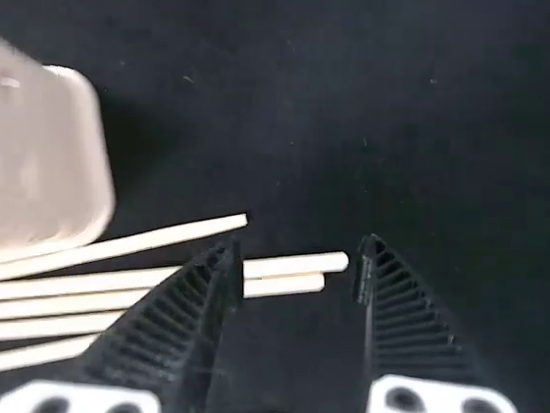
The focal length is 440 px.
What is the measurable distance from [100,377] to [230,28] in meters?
0.135

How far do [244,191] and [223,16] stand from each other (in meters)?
0.069

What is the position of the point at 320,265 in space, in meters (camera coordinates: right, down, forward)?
(0.017, 0.023, 0.171)

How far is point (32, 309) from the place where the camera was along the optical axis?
0.185 meters

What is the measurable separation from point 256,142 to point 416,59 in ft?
0.219

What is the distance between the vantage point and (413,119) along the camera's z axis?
16.5cm

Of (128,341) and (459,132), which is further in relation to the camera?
(459,132)

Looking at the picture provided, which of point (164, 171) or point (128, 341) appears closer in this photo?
point (128, 341)

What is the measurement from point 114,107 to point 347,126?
0.309 ft

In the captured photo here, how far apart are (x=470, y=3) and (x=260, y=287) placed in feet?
0.430

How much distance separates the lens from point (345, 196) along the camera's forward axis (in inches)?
6.66

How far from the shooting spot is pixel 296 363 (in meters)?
0.174

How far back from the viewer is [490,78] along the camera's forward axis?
0.161 meters

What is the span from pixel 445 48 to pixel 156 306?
0.135 metres

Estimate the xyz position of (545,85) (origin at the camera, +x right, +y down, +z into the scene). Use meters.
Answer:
(0.096, -0.043, 0.159)

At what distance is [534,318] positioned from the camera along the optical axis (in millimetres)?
163

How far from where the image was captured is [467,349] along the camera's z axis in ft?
0.296

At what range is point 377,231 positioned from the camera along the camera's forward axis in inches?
6.63

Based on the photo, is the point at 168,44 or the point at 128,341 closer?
the point at 128,341

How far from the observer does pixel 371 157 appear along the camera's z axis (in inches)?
6.59

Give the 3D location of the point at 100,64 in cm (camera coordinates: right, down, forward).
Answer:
(-7.1, -5.8, 17.9)
